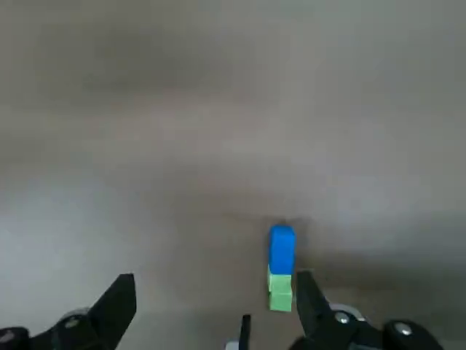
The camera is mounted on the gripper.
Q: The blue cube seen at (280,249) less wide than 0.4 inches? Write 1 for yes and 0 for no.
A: 0
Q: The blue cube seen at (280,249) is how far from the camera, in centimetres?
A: approximately 24.0 centimetres
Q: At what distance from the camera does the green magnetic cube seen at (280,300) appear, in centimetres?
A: approximately 25.7 centimetres
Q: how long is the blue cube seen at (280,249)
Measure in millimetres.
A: approximately 43 millimetres
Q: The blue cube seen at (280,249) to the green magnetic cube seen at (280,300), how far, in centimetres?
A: approximately 5.4 centimetres
